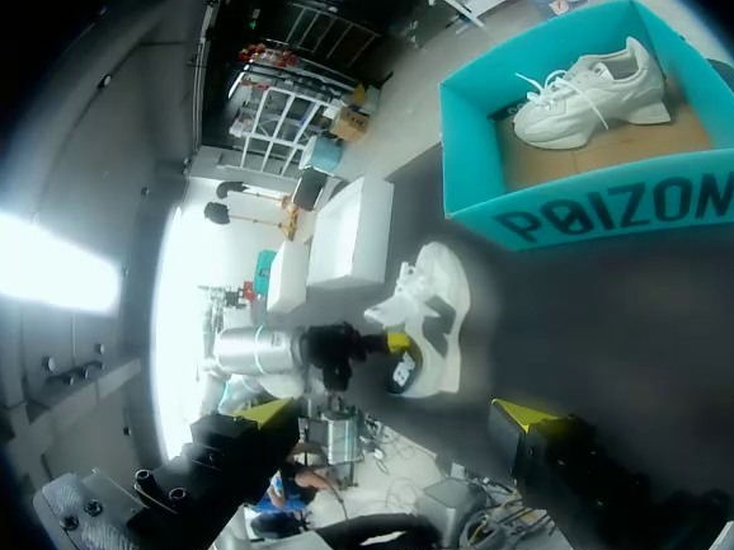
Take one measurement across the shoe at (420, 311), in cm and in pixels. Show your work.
Actual span ≈ 24.4 cm
Edge pixels: (405, 265), (448, 391)
Span in pixels = √((448 - 405)² + (391 - 265)²) = 133 px
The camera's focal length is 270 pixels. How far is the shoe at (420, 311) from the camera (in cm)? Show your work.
Depth = focal length · actual span / span in pixels = 270 · 24.4 / 133 = 49.5 cm
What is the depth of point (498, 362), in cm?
40.4
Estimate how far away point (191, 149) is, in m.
3.127
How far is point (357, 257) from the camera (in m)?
0.652
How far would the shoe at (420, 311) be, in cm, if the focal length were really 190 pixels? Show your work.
Depth = focal length · actual span / span in pixels = 190 · 24.4 / 133 = 34.9 cm
